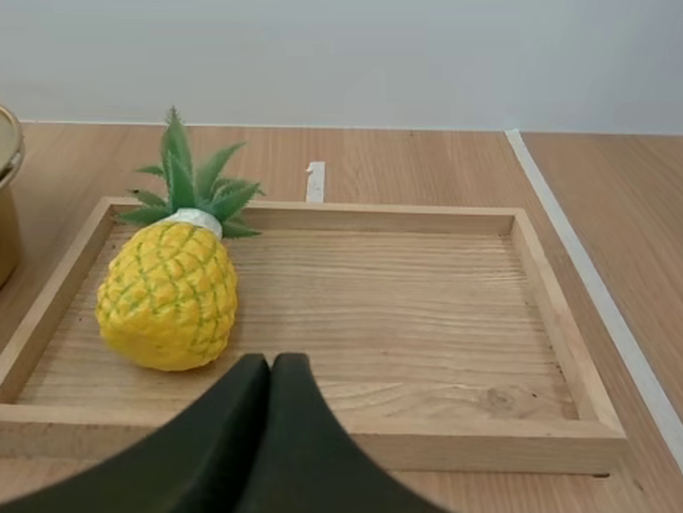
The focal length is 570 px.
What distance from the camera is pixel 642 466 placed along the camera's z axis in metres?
0.240

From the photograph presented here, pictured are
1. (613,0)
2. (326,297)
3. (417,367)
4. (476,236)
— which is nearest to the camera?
(417,367)

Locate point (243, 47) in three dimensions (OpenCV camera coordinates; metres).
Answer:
(-0.077, -0.163, 0.433)

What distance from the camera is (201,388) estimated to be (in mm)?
256

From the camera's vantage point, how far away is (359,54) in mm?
436

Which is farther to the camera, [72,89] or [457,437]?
[72,89]

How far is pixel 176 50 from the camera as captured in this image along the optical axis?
1.425ft

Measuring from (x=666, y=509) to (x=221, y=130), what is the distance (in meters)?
0.391

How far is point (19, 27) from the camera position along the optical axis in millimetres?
423

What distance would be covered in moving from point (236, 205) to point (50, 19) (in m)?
0.264

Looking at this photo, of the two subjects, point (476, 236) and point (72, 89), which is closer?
point (476, 236)

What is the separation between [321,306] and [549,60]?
0.288m

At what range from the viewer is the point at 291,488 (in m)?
0.064

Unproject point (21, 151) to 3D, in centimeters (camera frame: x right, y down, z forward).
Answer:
(-17.0, -5.6, 29.5)

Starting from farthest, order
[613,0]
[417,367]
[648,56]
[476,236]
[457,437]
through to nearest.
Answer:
[648,56] → [613,0] → [476,236] → [417,367] → [457,437]

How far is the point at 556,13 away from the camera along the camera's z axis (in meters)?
0.416

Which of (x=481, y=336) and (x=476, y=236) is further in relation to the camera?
(x=476, y=236)

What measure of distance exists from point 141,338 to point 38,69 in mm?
324

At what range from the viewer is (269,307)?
297mm

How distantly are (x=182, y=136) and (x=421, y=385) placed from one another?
17.3 centimetres

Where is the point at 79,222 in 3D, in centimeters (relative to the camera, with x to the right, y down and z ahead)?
(-17.1, -2.2, 36.7)

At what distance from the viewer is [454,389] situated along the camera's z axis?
10.23 inches

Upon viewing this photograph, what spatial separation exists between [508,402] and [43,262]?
10.63 inches
